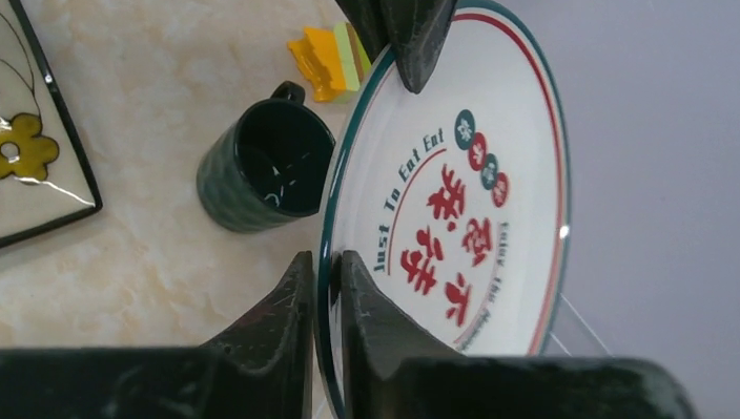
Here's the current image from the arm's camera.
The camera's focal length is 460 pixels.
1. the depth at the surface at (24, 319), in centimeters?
26.4 cm.
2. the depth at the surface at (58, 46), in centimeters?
31.1 cm.
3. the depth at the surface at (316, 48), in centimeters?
43.8 cm.
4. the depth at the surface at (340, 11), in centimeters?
52.0 cm.
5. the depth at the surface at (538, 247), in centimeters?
26.8 cm.
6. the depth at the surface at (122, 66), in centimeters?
33.9 cm.
